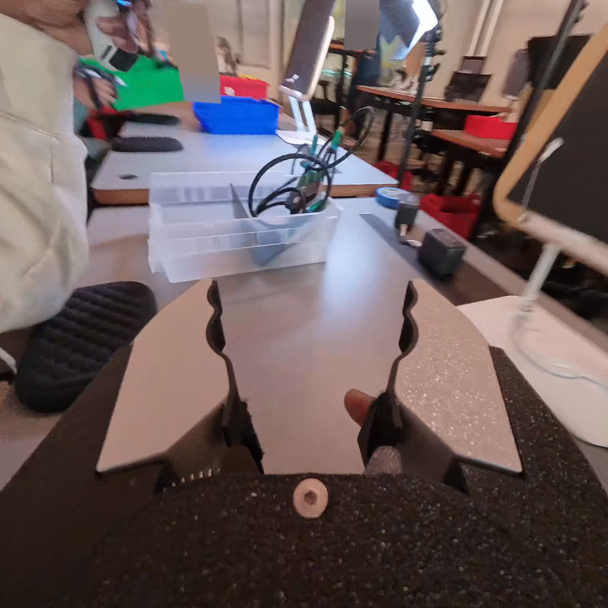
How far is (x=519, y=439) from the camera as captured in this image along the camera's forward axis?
62 millimetres

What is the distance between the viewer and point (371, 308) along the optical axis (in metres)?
0.444

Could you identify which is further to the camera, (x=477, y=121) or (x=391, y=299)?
(x=477, y=121)

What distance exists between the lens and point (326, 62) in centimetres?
397.6

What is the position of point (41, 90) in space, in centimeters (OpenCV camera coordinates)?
(-24.1, -19.8, 27.6)

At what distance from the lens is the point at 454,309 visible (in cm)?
10.3

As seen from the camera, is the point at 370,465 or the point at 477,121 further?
the point at 477,121

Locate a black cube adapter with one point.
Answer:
[441, 251]

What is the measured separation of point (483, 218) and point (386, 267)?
4.234 ft

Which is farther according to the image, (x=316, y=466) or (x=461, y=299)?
(x=461, y=299)

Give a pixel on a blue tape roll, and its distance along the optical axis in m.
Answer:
(390, 196), 0.751 m

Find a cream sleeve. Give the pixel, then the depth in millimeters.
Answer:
[16, 192], 281 millimeters

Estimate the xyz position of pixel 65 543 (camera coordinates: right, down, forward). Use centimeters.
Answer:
(-3.8, 3.9, 5.0)

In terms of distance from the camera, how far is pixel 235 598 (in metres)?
0.041

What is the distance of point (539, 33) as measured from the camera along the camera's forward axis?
3.702 m

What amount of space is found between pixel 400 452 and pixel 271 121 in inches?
52.08

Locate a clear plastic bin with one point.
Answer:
[201,245]

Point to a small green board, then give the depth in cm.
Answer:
(309,182), 52.6 cm

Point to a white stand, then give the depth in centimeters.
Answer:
[571,381], 35.4 centimeters

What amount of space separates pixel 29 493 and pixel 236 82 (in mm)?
2022

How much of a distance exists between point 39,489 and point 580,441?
43.1 centimetres

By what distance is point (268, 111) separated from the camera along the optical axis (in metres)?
1.112

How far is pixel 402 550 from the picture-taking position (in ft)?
0.147
